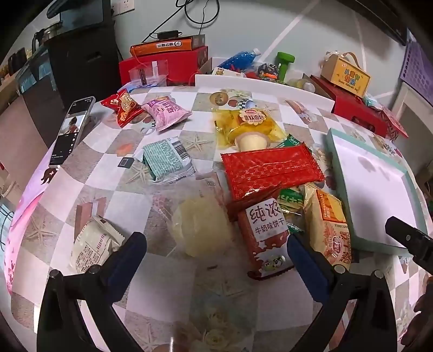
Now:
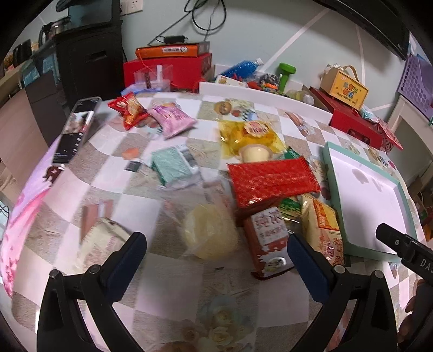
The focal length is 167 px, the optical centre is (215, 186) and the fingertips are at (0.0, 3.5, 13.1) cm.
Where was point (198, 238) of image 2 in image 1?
[185, 234]
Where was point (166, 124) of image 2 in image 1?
[159, 117]
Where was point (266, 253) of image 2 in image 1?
[263, 250]
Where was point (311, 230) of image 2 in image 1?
[315, 223]
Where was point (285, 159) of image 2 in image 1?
[284, 147]
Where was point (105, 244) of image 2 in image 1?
[96, 242]
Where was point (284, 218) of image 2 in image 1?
[284, 210]
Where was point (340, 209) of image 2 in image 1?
[347, 200]
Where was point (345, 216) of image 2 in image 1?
[352, 207]
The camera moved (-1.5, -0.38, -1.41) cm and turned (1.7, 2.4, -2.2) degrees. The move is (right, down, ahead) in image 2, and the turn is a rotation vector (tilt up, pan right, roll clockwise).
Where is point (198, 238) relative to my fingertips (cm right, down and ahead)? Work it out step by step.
In image 1: (185, 234)
Lens distortion: small
With the camera's turn undone = (185, 234) rotated by (-1.7, -2.4, 2.2) degrees = (175, 239)
Parallax in x = 175 - 198 = -23 px
Pixels from centre = 175 - 215 = -40 px
Depth = (focal length × move right - pixels from centre × move ahead) / parallax = (167 × (-1.5) - (-40) × (-1.41)) / (-23) = (-250.5 - 56.4) / (-23) = -306.9 / (-23) = 13.3 cm
Right of the camera ≈ -1.4 cm
Down from the camera ≈ 4.3 cm
From the fingertips = (right, down, depth) - fingertips = (-1.4, 4.3, 13.3) - (0.0, 3.5, 13.1) = (-1.4, 0.8, 0.2) cm
Between the fingers? yes
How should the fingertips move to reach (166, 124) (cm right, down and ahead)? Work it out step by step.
In image 1: (159, 117)
Lens distortion: too large to triangulate
Estimated depth ≈ 25.4 cm
Right of the camera ≈ -8.1 cm
Down from the camera ≈ -10.2 cm
From the fingertips = (right, down, depth) - fingertips = (-8.1, -10.2, 25.4) - (0.0, 3.5, 13.1) = (-8.1, -13.7, 12.3) cm
Between the fingers? no
